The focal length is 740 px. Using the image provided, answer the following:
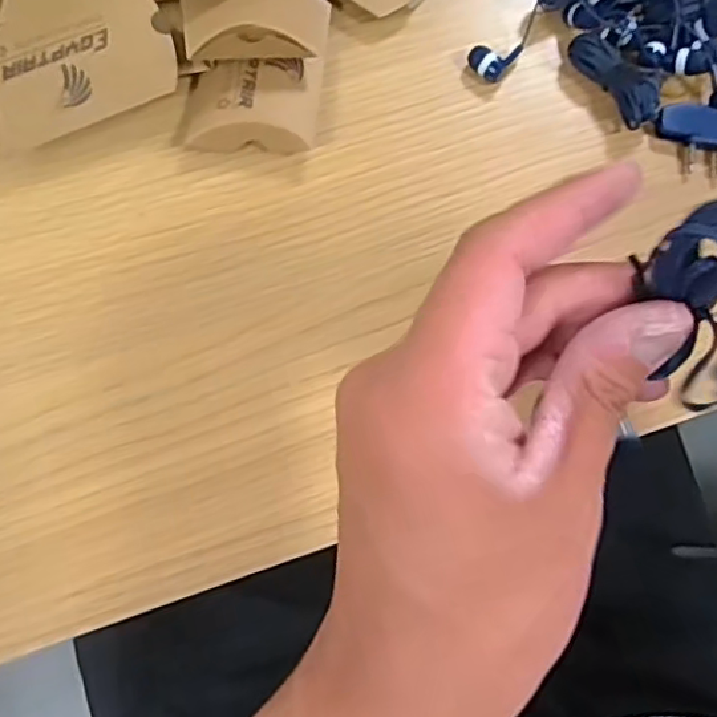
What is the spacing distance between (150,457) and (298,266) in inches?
3.98

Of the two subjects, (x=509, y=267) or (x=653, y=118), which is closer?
(x=509, y=267)

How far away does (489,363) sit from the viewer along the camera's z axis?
0.17 meters

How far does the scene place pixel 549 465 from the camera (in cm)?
17.4

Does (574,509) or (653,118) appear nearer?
(574,509)

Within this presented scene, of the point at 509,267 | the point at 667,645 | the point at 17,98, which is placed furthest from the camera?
the point at 667,645

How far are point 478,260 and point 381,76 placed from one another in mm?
208

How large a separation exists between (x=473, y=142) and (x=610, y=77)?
0.226ft

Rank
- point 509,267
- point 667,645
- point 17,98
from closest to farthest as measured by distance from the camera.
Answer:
point 509,267 → point 17,98 → point 667,645

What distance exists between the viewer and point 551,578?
173mm

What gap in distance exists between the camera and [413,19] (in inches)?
13.74

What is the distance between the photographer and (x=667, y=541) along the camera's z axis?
1.493ft

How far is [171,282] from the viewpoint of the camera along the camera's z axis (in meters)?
0.32

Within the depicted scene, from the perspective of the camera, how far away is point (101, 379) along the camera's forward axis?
12.30 inches

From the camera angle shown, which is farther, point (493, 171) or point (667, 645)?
point (667, 645)

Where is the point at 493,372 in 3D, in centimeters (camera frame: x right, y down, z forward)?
(3.1, 0.3, 16.6)

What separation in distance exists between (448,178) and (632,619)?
28.3cm

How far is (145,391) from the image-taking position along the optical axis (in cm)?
31.1

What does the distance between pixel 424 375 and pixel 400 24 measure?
248 mm

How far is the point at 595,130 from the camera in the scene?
0.34 metres

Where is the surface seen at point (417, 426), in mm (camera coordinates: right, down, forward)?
(13, 14, 163)

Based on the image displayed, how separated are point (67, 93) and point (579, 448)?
0.26 meters

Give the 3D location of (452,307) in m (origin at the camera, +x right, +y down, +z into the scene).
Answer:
(0.021, -0.012, 0.166)
